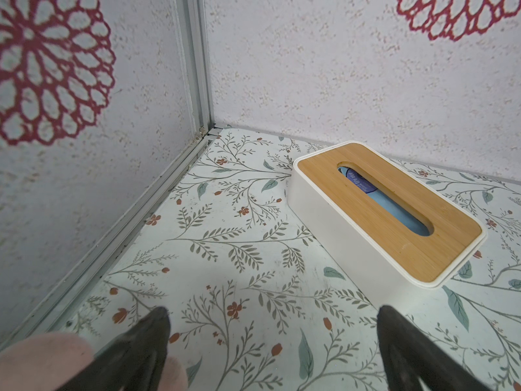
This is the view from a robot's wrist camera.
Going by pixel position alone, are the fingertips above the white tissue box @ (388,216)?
No.
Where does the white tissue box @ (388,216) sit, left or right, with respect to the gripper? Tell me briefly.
From what I can see, right.
